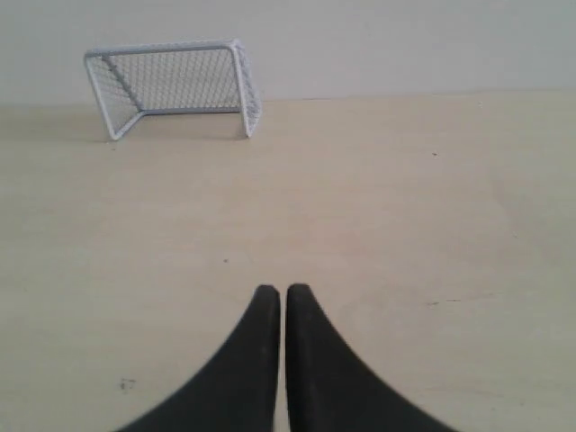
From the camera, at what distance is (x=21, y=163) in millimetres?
605

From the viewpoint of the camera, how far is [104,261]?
418 millimetres

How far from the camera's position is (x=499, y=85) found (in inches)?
24.87

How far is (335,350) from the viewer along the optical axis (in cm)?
8.4

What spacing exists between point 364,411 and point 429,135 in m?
0.527

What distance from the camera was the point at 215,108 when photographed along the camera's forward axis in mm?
677

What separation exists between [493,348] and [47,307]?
0.349 metres

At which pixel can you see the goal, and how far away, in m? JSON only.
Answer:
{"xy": [170, 85], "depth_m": 0.671}

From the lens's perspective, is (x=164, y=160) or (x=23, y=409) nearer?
(x=23, y=409)

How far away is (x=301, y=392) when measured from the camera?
7.2cm

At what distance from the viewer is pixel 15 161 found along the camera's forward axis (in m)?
0.612

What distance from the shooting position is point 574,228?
38.8 centimetres

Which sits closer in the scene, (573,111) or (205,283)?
(205,283)

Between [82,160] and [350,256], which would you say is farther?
[82,160]

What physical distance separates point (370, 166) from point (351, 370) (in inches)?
17.46

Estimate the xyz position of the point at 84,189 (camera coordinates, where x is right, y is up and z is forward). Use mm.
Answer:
(-241, 9, 531)

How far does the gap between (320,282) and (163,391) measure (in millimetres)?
142

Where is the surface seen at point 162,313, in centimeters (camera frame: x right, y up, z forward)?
(-10.0, -9.3, 35.7)
